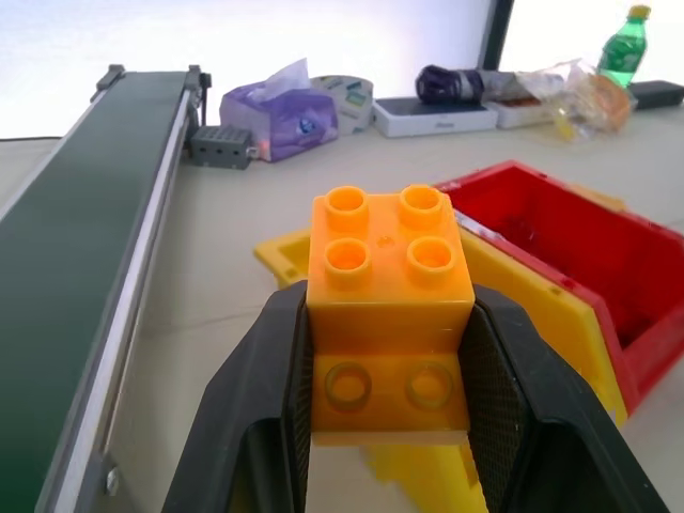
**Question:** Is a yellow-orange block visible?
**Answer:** Yes.

